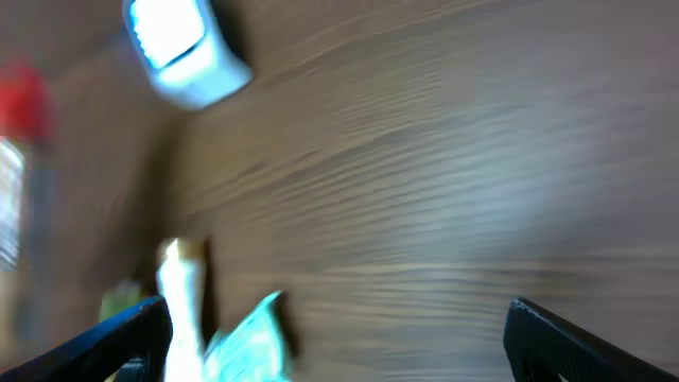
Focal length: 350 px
the spot at column 223, row 209 or the spot at column 452, row 32 nearer to camera
Answer: the spot at column 452, row 32
Is the spot at column 506, row 103 further back in the scene than the spot at column 341, row 20?
Answer: no
Guess how far the spot at column 259, row 125 is from the lens.
Answer: 15.4 inches
What distance is there between the spot at column 452, row 32 and the spot at column 259, row 125?
Answer: 8.6 inches
Estimate the camera's range to the spot at column 505, row 242.
Answer: 10.6 inches
Checking: how far is the spot at column 572, row 34 from my camera right now?
Answer: 10.2 inches
